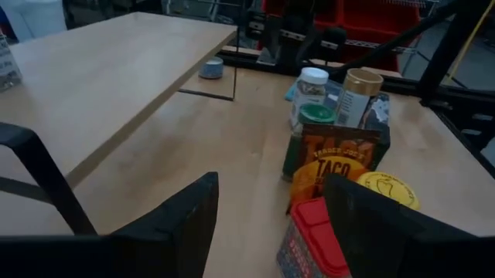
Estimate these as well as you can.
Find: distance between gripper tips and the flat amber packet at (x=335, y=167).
6.8 inches
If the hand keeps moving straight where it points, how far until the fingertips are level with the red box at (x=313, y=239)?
2.3 inches
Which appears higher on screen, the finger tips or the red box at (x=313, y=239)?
the finger tips
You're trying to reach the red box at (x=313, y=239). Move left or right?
right
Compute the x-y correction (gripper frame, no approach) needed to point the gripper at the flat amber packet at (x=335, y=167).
right by 3.1 inches and down by 2.4 inches
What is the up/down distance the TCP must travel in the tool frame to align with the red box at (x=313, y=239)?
down by 3.2 inches
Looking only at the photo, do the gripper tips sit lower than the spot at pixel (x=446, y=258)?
no
